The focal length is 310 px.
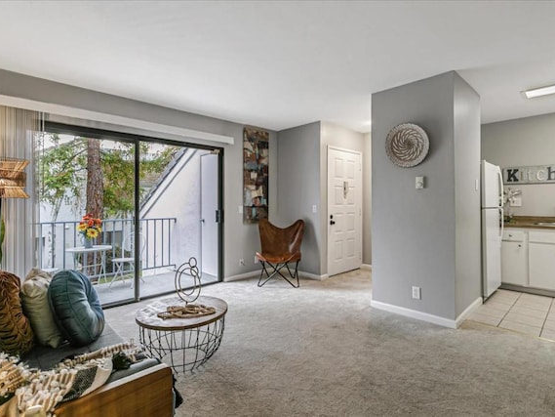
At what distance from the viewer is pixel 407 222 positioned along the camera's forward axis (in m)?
3.29

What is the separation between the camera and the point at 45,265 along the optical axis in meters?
4.27

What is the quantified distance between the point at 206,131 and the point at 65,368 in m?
3.77

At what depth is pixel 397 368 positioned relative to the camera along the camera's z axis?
7.43 ft

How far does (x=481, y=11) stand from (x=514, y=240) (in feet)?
10.8

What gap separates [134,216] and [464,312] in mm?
3904

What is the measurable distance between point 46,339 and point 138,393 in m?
0.97

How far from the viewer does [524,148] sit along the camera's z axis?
4465mm

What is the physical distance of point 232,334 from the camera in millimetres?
2892

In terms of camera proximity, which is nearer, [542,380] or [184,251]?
[542,380]

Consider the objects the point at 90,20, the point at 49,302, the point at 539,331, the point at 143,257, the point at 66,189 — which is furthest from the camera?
the point at 143,257

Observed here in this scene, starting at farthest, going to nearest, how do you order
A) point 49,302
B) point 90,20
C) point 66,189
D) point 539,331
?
point 66,189 > point 539,331 > point 90,20 > point 49,302

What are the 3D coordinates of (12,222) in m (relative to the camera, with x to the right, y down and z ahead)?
(-2.47, 0.13, 2.95)

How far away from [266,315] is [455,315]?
188 centimetres

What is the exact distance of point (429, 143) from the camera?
122 inches

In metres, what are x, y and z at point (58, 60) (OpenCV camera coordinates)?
(-1.91, -1.29, 2.76)

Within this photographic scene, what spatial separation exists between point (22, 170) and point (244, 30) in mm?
2253

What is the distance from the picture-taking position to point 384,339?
2745mm

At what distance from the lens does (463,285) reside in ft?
10.3

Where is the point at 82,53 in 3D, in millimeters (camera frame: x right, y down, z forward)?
(-1626, -1294, 2631)

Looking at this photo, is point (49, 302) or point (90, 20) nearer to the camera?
point (49, 302)

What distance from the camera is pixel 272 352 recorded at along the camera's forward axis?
2.55m

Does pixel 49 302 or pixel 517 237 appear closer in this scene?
pixel 49 302
